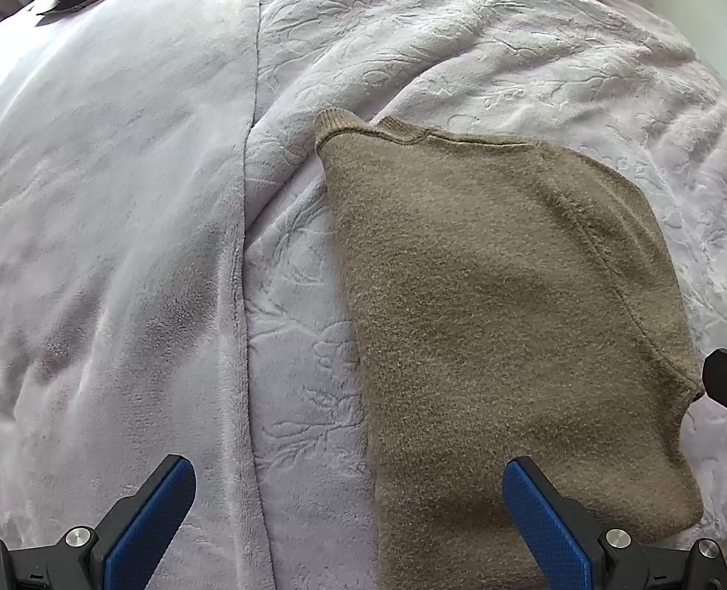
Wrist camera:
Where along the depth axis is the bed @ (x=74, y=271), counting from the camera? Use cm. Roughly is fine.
It's roughly 22 cm from the lens.
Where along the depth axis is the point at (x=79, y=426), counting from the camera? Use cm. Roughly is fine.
It's roughly 19 cm from the lens.
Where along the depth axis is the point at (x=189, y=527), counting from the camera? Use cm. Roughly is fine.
It's roughly 17 cm from the lens.
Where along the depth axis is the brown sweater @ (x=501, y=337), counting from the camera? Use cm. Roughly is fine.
It's roughly 17 cm from the lens.
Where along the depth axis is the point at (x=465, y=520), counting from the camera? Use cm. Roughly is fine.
It's roughly 14 cm from the lens.
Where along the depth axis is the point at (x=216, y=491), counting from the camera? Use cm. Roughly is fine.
It's roughly 18 cm from the lens.
